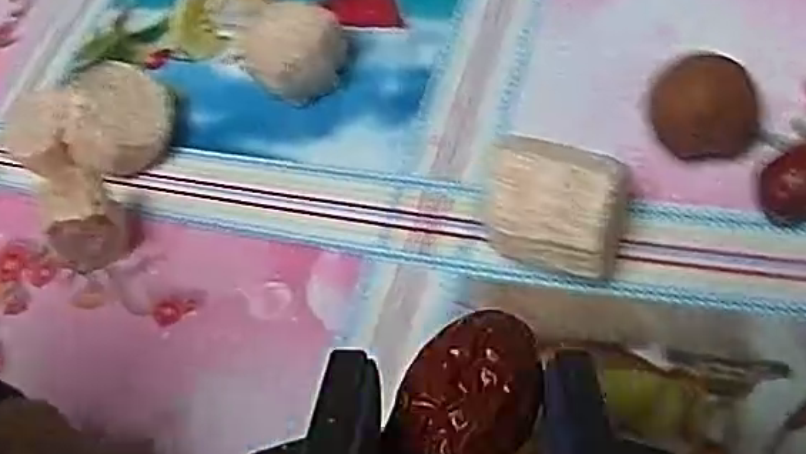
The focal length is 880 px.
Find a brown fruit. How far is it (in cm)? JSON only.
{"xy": [702, 106], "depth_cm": 18.2}
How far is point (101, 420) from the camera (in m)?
0.181
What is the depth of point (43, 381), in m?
0.189
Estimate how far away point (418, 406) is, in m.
0.118
